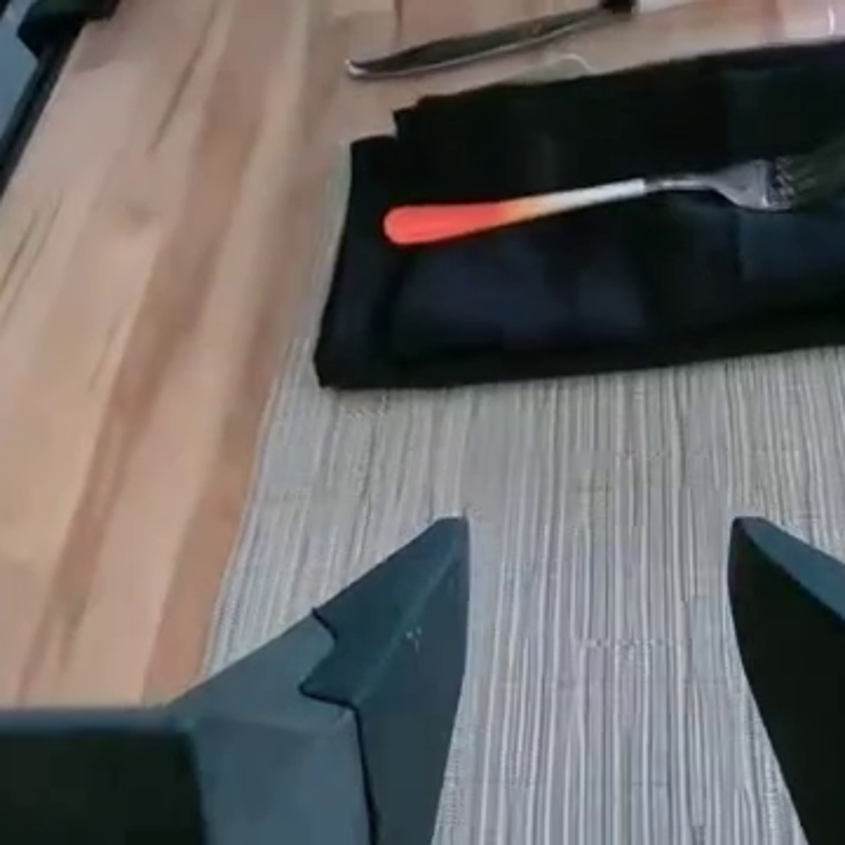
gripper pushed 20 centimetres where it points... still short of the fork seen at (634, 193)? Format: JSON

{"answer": false}

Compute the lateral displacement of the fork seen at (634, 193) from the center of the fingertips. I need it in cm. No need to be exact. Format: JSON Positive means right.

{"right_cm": 2}

